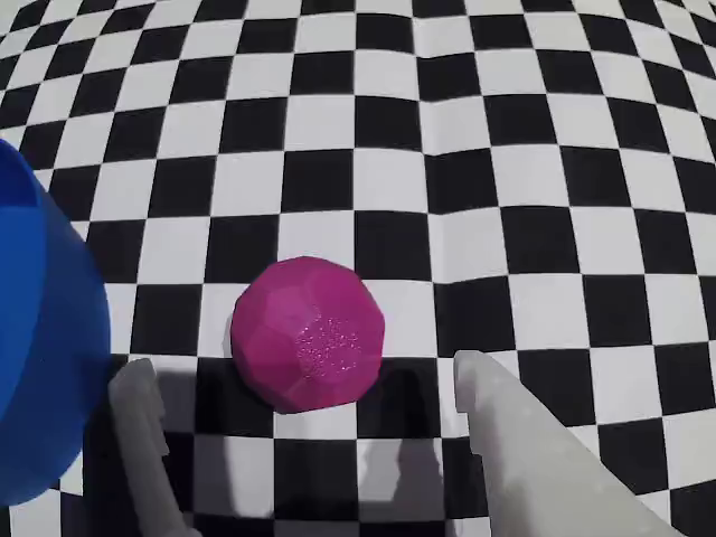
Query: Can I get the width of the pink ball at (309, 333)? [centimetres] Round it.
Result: Close to 3 cm.
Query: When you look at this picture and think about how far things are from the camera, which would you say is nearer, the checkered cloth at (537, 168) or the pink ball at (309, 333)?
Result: Looks like the pink ball.
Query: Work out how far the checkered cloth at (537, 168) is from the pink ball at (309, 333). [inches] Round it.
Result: Approximately 3 in.
